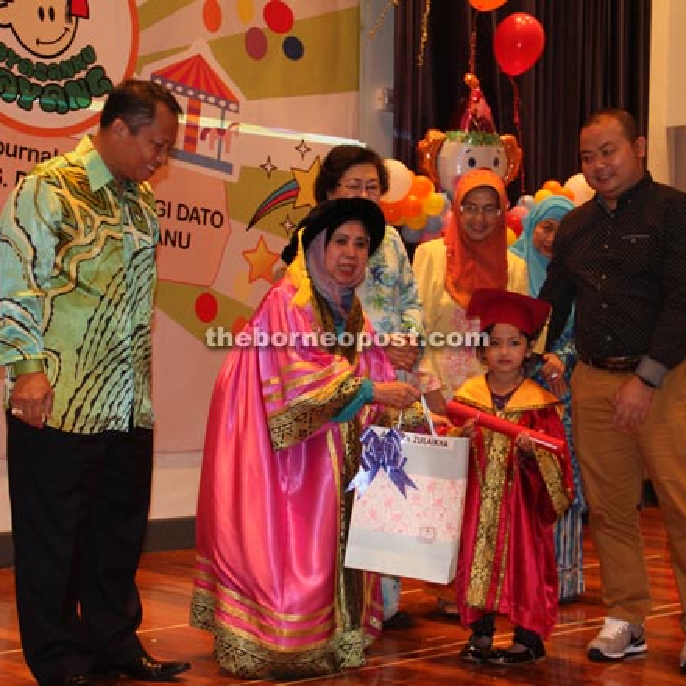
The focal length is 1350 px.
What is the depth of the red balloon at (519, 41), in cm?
660.9
